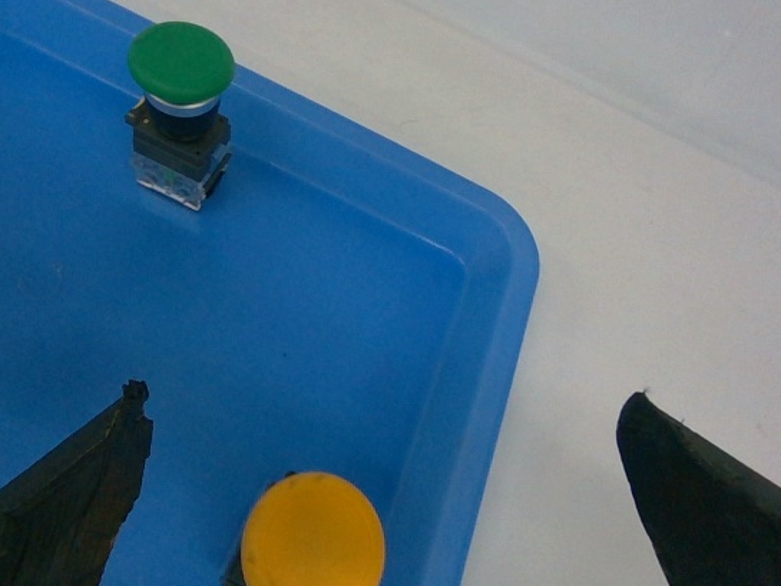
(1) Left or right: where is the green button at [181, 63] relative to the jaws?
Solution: Left, that's it.
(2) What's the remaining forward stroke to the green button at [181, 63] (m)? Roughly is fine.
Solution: Around 0.14 metres forward.
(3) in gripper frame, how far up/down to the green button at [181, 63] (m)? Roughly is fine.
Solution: Go 0.04 metres up.
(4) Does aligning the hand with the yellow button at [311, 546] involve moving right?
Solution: No
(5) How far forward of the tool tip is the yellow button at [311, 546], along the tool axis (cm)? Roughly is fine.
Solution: The yellow button at [311, 546]: 2 centimetres.
